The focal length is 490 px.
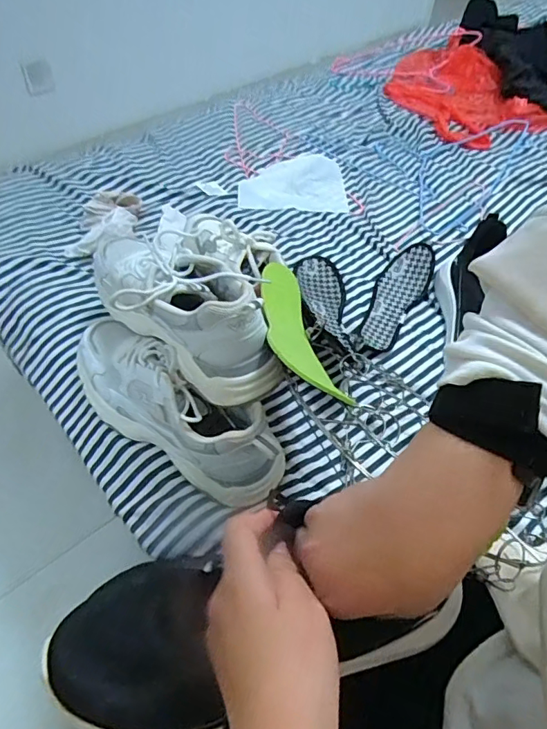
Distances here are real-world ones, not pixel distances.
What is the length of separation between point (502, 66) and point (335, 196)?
0.56 meters

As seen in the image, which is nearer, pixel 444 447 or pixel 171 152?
pixel 444 447

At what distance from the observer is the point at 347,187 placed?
0.89 metres

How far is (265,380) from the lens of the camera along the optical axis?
1.564 feet

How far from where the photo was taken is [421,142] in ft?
3.30

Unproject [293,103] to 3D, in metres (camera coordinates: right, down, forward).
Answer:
(0.043, -0.557, 1.047)

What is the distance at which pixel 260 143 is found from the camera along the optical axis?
3.111 feet

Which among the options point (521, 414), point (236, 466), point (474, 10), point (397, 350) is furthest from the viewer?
point (474, 10)

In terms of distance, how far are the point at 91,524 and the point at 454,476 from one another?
0.88 meters

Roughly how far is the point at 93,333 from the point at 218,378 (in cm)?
20.4

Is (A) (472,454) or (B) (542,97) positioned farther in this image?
(B) (542,97)

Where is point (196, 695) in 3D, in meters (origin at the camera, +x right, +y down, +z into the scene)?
(-0.049, 0.208, 0.312)

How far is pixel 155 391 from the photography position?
501mm

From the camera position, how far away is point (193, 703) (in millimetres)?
311

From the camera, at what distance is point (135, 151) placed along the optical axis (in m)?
0.90

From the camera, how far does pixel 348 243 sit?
2.677 feet

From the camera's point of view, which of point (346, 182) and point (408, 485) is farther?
point (346, 182)

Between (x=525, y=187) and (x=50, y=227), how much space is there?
2.782 feet

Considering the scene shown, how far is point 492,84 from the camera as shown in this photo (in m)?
1.08

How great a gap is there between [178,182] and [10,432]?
58.8cm

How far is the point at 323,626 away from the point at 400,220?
2.443 ft

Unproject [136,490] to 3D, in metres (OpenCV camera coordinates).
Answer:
(-0.155, 0.143, 0.560)

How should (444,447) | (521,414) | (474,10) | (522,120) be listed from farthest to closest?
(474,10)
(522,120)
(444,447)
(521,414)
